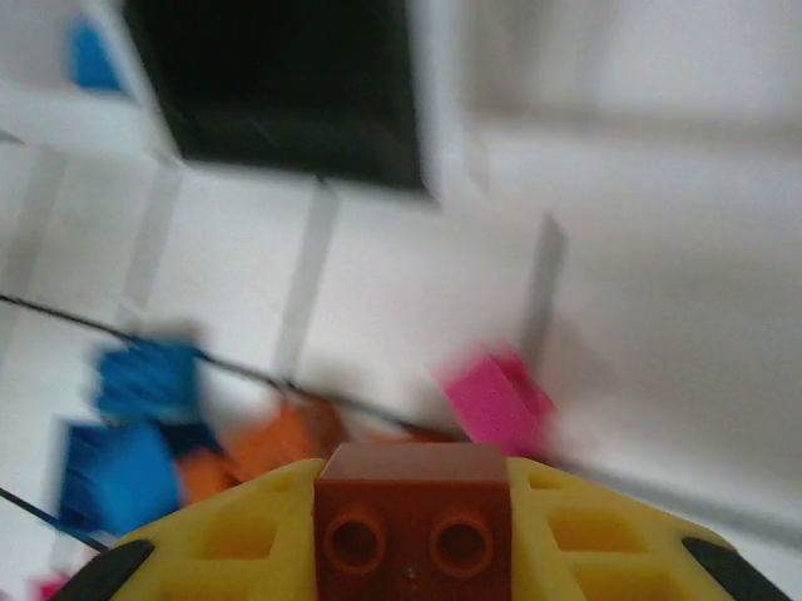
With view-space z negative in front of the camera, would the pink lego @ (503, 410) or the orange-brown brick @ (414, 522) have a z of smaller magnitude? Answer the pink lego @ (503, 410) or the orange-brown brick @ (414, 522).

the orange-brown brick

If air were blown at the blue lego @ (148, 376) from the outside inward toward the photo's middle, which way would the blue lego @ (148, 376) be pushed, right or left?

right

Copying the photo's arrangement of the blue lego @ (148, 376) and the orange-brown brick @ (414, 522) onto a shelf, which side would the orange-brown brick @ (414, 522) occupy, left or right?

right

